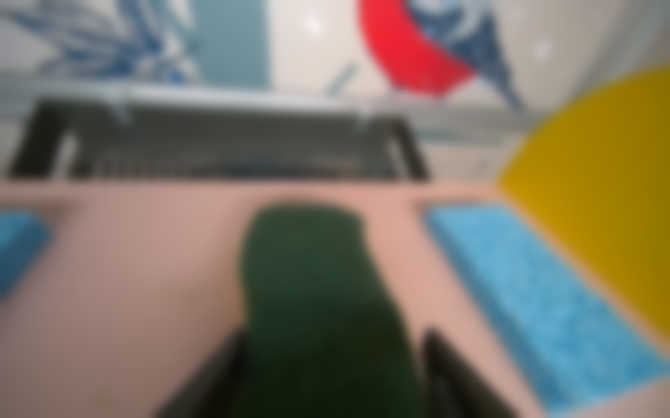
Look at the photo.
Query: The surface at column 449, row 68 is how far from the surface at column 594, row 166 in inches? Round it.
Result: 11
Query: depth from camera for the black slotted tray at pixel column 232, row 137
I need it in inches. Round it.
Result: 12
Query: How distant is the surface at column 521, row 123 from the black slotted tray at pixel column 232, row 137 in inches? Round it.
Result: 19
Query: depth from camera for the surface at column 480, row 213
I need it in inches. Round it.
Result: 7
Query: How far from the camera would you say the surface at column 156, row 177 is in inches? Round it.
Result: 11
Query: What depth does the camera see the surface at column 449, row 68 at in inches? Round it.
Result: 15
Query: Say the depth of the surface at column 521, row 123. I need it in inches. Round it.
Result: 17
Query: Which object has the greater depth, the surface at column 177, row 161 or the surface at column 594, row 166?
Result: surface at column 177, row 161
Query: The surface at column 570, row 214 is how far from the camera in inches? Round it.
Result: 8
